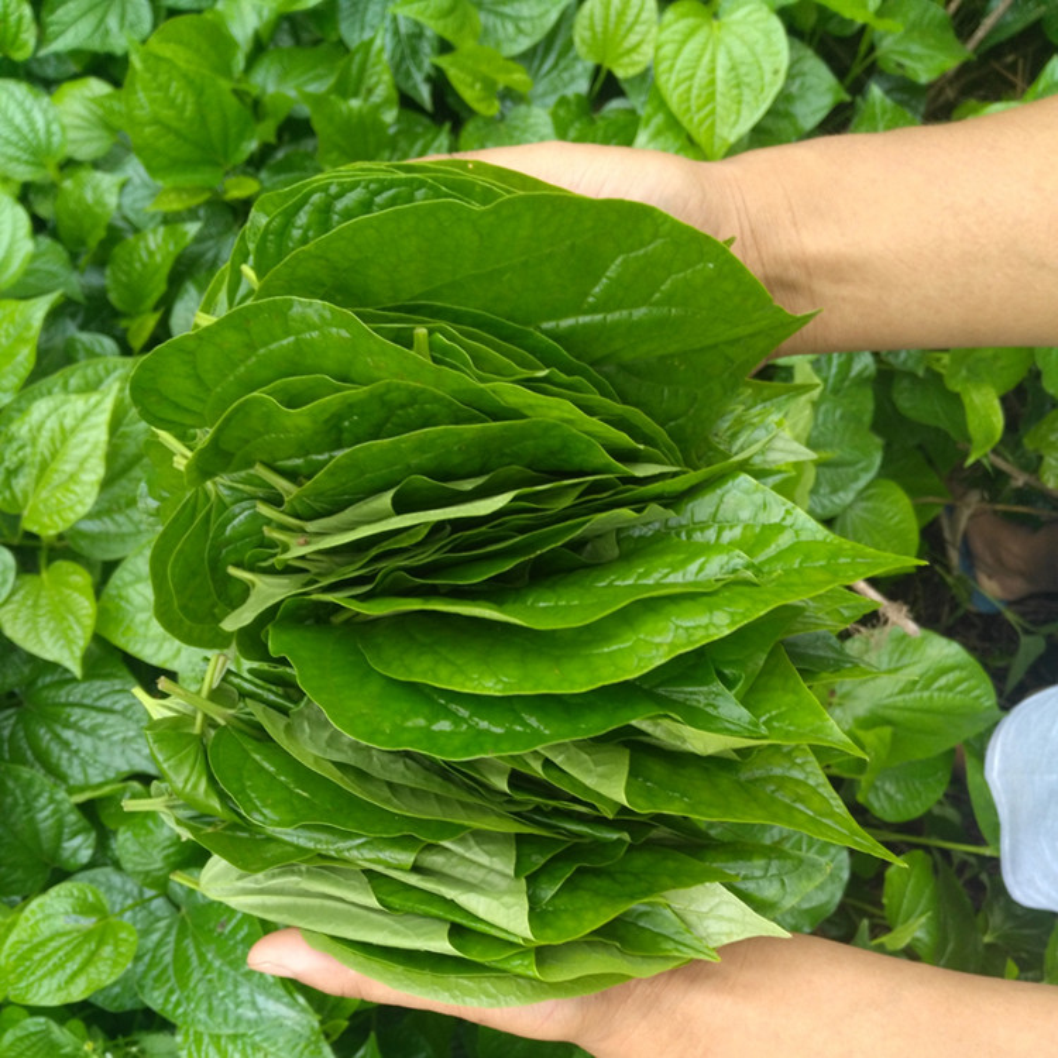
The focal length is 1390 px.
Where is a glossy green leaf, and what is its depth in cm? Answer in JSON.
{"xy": [628, 625], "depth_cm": 40.8}
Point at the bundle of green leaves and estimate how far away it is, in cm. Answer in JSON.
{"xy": [493, 590], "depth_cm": 43.1}
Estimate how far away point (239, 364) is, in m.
0.411
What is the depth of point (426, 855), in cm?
46.2
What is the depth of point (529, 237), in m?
0.406
